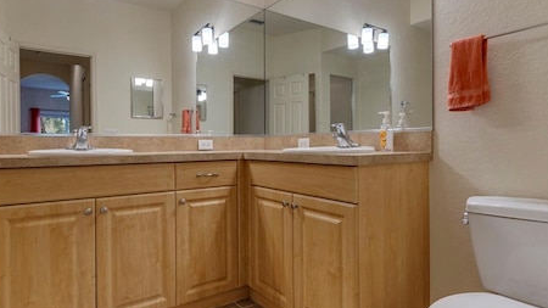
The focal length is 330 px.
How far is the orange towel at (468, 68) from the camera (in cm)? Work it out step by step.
Edges: (466, 38), (469, 110)
Physical span ≈ 30.1 cm
Span in pixels = √((469 − 466)² + (110 − 38)²) = 72 px
Depth = focal length × physical span ÷ span in pixels = 330 × 30.1 ÷ 72 = 138.0 cm
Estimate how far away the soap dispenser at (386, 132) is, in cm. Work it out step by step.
Edges: (384, 110), (386, 149)
Physical span ≈ 20.0 cm
Span in pixels = √((386 − 384)² + (149 − 110)²) = 39 px
Depth = focal length × physical span ÷ span in pixels = 330 × 20.0 ÷ 39 = 169.2 cm
